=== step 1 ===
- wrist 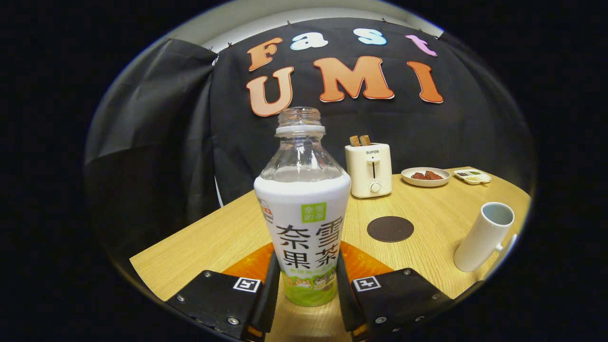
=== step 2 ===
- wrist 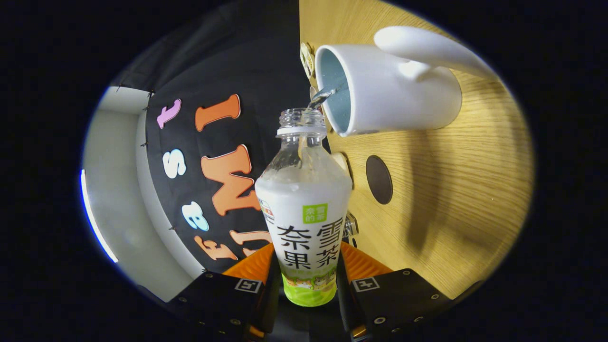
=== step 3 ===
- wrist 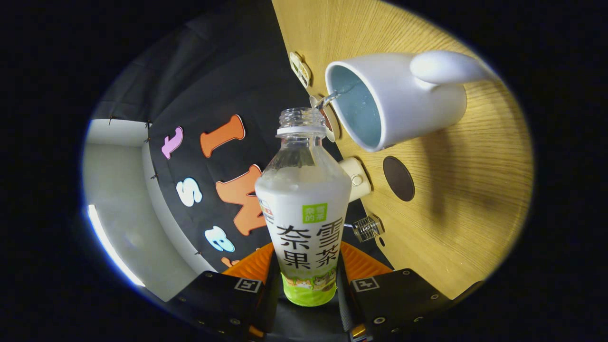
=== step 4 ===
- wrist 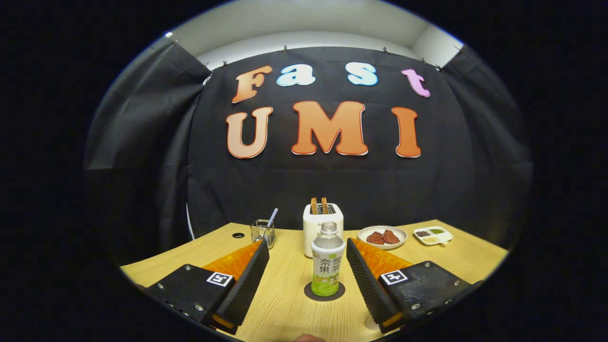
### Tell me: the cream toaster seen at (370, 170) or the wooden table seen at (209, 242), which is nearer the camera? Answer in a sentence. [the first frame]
In the comparison between the cream toaster seen at (370, 170) and the wooden table seen at (209, 242), the closer to the camera is the wooden table.

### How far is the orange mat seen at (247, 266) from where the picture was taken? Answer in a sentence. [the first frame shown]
The orange mat seen at (247, 266) sits 8.9 centimeters from the camera.

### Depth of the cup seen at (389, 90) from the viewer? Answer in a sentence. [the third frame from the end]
The camera's distance to the cup seen at (389, 90) comes out to 4.6 centimeters.

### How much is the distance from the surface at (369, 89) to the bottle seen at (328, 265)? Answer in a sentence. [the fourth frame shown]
The bottle seen at (328, 265) lies at a distance from the surface at (369, 89) of about 87.0 centimeters.

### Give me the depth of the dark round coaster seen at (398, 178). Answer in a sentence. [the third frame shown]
Judging by eye, the dark round coaster seen at (398, 178) is 23.5 centimeters from the camera.

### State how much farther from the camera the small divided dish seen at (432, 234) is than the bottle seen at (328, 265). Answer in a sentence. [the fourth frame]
Taking the bottle seen at (328, 265) as the reference, the small divided dish seen at (432, 234) is farther away by 19.0 centimeters.

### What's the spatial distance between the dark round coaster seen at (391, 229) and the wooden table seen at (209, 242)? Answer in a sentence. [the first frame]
The segment joining the dark round coaster seen at (391, 229) and the wooden table seen at (209, 242) has a length of 35.8 centimeters.

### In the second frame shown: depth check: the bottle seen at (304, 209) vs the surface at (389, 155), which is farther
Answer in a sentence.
Between the bottle seen at (304, 209) and the surface at (389, 155), the greater distance from the camera belongs to the surface at (389, 155).

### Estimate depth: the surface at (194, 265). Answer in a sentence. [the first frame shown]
The depth of the surface at (194, 265) is 17.9 centimeters.

